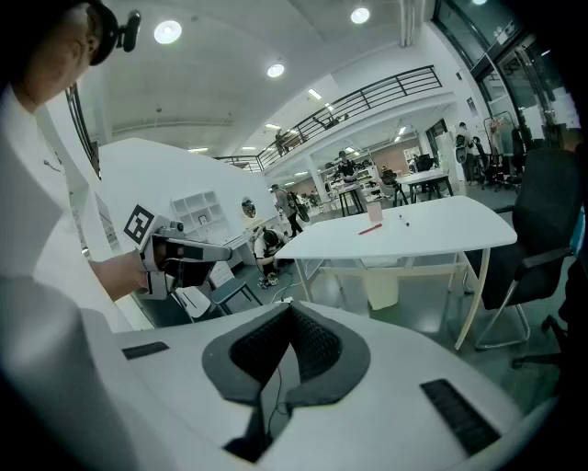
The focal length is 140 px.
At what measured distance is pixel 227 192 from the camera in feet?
10.527

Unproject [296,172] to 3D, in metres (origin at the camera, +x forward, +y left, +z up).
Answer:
(5.716, -0.200, 2.576)

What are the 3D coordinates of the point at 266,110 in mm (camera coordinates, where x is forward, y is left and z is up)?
(4756, 1050, 5155)

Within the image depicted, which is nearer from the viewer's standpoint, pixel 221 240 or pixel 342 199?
pixel 221 240

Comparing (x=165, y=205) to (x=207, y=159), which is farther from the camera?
(x=207, y=159)

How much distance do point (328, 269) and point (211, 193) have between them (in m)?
2.965

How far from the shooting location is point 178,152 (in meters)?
2.268

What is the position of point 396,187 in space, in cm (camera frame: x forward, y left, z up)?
(197.6, -177.9, 76.5)

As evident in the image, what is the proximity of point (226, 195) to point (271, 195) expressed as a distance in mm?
2005

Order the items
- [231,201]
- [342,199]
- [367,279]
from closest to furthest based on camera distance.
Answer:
[367,279] → [231,201] → [342,199]

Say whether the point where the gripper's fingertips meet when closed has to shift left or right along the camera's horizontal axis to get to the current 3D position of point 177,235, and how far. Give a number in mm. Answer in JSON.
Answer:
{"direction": "left", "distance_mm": 197}

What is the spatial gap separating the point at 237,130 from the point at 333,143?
15.255ft

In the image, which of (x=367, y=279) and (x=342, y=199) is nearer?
(x=367, y=279)

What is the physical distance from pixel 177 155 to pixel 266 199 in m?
2.887

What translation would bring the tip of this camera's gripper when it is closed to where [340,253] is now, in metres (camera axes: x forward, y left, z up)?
(0.494, -0.225, -0.042)

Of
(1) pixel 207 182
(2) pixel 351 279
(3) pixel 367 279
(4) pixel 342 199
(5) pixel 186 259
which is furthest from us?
(4) pixel 342 199

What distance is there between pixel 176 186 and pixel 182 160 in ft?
2.173

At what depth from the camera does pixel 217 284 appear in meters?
2.254

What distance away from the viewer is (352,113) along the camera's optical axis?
12.335ft

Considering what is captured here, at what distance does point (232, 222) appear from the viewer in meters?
3.167

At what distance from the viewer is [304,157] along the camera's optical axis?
496.2 cm

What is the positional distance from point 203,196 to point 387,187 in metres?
3.597

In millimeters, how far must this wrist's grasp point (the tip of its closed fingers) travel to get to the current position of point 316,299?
1487

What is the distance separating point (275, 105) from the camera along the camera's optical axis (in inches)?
177.97

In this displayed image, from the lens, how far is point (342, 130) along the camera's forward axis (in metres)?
3.906

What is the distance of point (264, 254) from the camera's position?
1997mm

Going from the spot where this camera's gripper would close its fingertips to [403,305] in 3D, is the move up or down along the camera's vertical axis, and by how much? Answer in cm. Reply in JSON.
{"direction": "down", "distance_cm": 54.2}
